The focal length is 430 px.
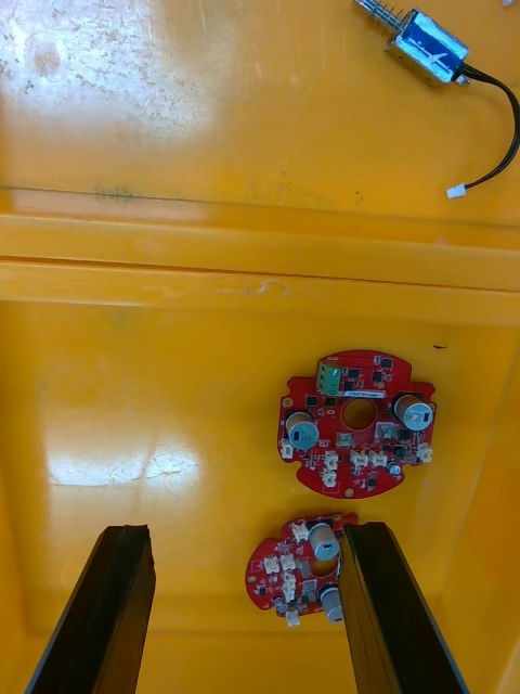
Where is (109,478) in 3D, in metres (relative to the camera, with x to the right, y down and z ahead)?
(-0.087, 0.088, 0.263)

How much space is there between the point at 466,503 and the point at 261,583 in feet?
0.48

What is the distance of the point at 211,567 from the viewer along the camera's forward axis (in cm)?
29.1

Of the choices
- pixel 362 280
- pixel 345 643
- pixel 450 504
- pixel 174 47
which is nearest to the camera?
pixel 362 280

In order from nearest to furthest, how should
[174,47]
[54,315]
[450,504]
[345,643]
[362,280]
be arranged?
[362,280] < [174,47] < [54,315] < [450,504] < [345,643]

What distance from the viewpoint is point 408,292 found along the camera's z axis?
0.16m

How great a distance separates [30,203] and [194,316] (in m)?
0.09

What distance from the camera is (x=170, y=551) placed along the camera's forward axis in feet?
0.93

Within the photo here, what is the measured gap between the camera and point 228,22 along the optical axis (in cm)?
18.2

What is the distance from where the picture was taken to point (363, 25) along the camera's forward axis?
0.18 metres

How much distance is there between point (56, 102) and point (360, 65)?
0.453 feet

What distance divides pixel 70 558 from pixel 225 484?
0.402 ft

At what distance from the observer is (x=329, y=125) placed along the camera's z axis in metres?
0.20

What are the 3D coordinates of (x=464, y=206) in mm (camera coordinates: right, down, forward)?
(108, -65, 213)

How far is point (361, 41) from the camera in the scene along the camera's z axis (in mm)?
186

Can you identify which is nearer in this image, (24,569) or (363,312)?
(363,312)

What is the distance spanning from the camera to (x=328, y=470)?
0.25 meters

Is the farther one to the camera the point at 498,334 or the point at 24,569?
the point at 24,569

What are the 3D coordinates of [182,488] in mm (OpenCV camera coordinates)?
(-42, 95, 267)

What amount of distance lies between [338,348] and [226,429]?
0.265 feet

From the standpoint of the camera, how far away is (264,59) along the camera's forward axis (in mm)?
188

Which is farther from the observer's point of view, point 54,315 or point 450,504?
point 450,504

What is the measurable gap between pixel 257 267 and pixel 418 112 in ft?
0.39
